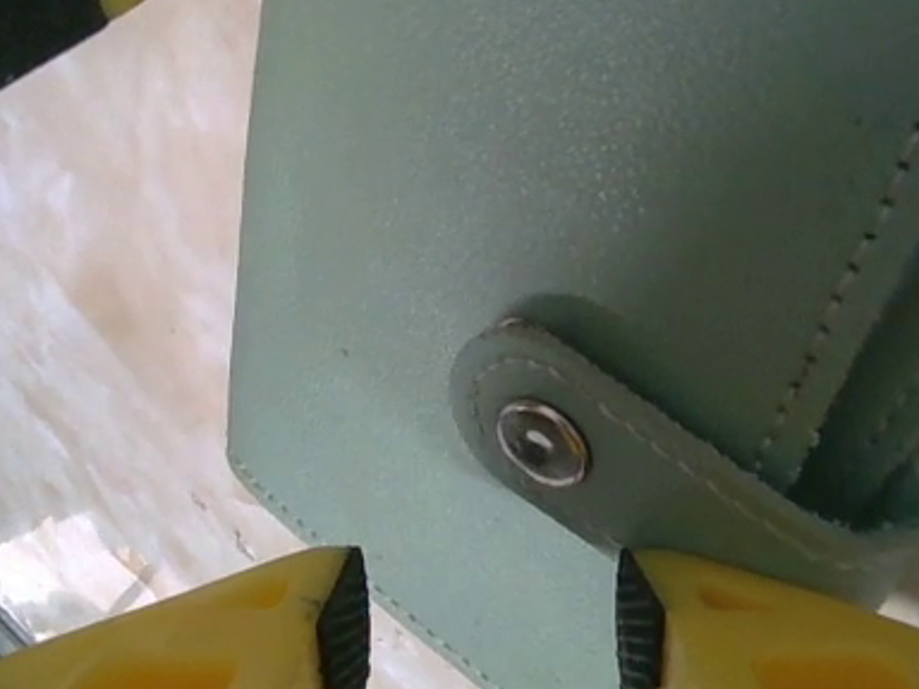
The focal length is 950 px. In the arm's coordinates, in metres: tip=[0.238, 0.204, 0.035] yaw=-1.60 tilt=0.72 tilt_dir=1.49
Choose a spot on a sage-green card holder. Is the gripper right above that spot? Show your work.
Sage-green card holder: at (676, 130)
Spot straight below the gripper: (544, 550)
Offset right in the image ≈ 0.012 m
Offset up in the image ≈ 0.048 m
Image right, in the arm's axes = (cos(yaw), sin(yaw)) = (cos(-1.60), sin(-1.60)) = (-0.029, -1.000)
Image up, in the arm's axes = (-sin(yaw), cos(yaw)) = (1.000, -0.029)
Move = offset right × image right + offset up × image up = 0.012 × (-0.029, -1.000) + 0.048 × (1.000, -0.029) = (0.048, -0.013) m
Target = tip + move = (0.238, 0.204) + (0.048, -0.013) = (0.286, 0.191) m
Distance to move = √(0.048² + (-0.013)²) = 0.050 m
Lined up (within 0.02 m)? 0.050 ≥ 0.02, so no
